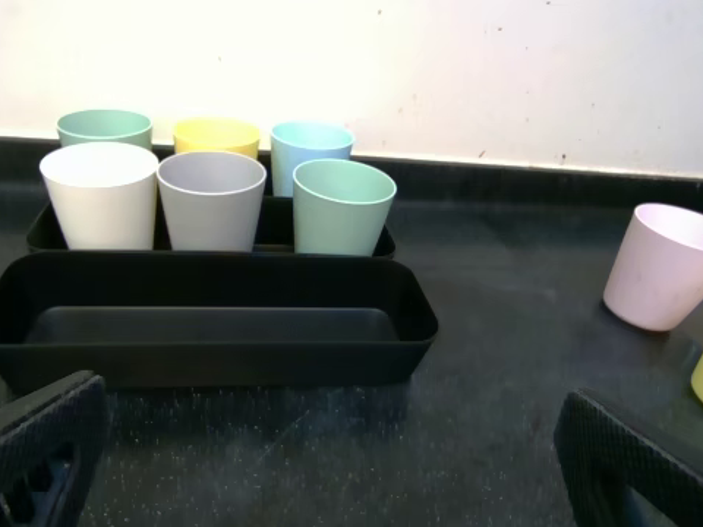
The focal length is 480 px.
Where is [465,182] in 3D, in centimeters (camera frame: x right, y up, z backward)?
(12.5, 9.0, -54.3)

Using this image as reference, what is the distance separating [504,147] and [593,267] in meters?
0.160

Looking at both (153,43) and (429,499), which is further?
(153,43)

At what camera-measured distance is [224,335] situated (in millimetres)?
312

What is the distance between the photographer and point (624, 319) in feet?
1.360

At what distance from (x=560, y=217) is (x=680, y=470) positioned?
0.554m

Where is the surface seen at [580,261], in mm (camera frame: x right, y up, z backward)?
(226, 2, -492)

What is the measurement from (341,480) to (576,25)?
1.568 feet

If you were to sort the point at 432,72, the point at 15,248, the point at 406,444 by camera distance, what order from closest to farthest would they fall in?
1. the point at 406,444
2. the point at 15,248
3. the point at 432,72

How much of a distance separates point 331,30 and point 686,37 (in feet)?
1.215

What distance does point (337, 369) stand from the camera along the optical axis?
0.278 meters

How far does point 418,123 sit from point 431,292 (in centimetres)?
20.0

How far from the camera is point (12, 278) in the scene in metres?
0.273

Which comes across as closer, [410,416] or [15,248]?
[410,416]

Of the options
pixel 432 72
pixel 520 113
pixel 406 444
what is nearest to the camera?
pixel 406 444

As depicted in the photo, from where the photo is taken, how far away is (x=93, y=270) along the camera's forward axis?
0.297 metres

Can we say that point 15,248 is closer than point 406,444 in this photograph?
No

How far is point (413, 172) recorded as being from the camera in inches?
20.55

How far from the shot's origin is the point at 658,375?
1.179 feet

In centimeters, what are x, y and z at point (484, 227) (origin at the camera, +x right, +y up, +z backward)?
(14.0, 3.8, -52.2)

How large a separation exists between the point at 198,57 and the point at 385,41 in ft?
0.576

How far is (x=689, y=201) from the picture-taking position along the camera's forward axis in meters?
0.624

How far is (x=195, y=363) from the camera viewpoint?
252mm
